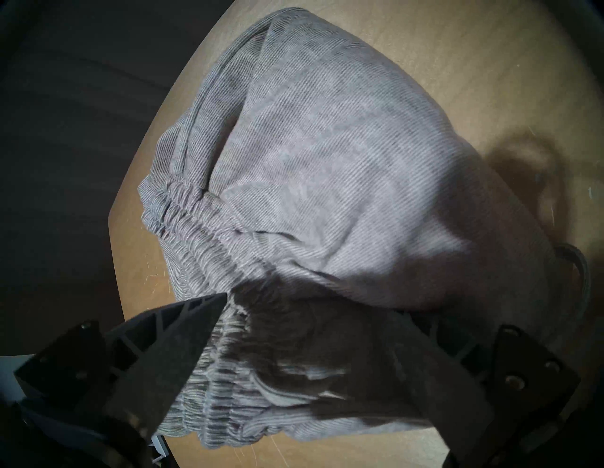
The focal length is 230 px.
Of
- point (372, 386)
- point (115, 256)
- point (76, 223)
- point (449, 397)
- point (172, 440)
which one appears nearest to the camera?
point (449, 397)

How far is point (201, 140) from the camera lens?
0.417ft

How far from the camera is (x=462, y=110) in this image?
10.3 cm

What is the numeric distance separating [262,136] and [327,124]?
0.114ft

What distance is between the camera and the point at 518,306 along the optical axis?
67 mm

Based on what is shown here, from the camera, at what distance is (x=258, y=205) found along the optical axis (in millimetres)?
119

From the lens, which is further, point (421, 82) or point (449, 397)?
point (421, 82)

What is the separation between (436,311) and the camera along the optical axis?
84 mm

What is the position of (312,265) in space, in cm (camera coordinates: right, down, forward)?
(0.6, 1.5, 10.1)

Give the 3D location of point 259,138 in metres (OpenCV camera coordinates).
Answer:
(-0.019, -0.046, 0.111)

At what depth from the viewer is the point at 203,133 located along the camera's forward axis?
0.126m

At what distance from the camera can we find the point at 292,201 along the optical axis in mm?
106

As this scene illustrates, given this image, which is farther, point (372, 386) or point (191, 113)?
point (191, 113)

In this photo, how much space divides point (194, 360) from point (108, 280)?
238.5cm

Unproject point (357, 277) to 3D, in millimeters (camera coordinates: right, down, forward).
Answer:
(24, 18, 91)

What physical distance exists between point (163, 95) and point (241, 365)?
36.63 inches

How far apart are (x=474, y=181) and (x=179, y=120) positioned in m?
0.165

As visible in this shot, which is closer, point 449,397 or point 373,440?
point 449,397

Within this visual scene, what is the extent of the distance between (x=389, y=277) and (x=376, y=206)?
0.089ft

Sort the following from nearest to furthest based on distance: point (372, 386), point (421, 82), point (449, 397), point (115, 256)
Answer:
1. point (449, 397)
2. point (372, 386)
3. point (421, 82)
4. point (115, 256)

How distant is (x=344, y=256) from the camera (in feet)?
0.302

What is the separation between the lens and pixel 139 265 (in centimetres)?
33.0

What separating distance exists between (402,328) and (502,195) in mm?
61
